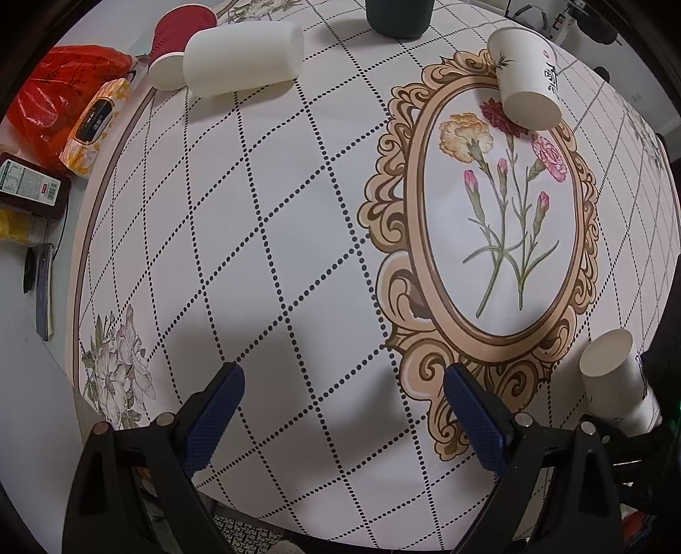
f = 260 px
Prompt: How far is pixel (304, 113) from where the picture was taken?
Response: Approximately 17.0 centimetres

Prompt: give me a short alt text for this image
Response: Wrist camera view of a gripper above a decorated table with cups around the edges.

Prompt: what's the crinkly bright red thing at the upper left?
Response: a red plastic bag

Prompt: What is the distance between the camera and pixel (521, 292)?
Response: Approximately 15.0 centimetres

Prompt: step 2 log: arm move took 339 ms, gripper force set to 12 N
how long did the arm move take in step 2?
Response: The arm move took 339 ms.

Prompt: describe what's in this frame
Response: A gripper's two fingers reach over a table with a diamond-patterned floral covering, with several cups near its edges and a red bag and other items off to the left.

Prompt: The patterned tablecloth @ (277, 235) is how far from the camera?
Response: Approximately 16.7 centimetres

